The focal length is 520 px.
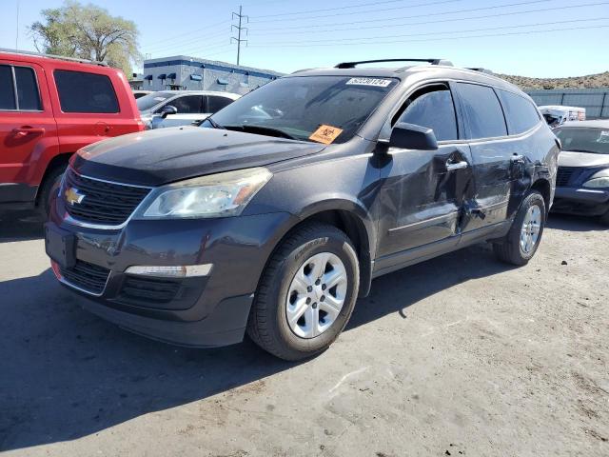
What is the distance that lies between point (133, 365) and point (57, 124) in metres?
3.48

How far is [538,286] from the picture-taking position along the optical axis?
4949 mm

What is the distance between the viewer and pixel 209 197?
2.71m

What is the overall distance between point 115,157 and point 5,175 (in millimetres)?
2870

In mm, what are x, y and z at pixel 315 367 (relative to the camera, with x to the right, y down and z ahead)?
(66, 838, 3133)

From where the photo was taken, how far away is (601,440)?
266 centimetres

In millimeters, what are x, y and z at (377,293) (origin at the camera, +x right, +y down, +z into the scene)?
(616, 552, 4414)

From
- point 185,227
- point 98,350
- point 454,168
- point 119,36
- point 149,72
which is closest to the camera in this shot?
point 185,227

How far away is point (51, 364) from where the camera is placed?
296cm

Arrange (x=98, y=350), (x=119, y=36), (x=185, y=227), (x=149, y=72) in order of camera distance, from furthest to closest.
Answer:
(x=119, y=36), (x=149, y=72), (x=98, y=350), (x=185, y=227)

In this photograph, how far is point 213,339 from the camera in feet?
9.05

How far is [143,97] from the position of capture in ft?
38.1

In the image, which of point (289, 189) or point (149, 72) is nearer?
point (289, 189)

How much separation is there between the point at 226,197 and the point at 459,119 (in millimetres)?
2334

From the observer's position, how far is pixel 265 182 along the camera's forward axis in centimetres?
282

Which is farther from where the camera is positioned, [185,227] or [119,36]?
[119,36]

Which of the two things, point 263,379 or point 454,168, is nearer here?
point 263,379

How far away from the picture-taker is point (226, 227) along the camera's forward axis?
2.65 metres

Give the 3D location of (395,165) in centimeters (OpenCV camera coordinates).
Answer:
(61, -42, 349)

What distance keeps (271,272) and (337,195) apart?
2.05 feet

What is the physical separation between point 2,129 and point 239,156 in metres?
3.43

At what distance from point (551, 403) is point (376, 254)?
52.8 inches

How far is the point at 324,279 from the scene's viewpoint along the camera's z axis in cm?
315
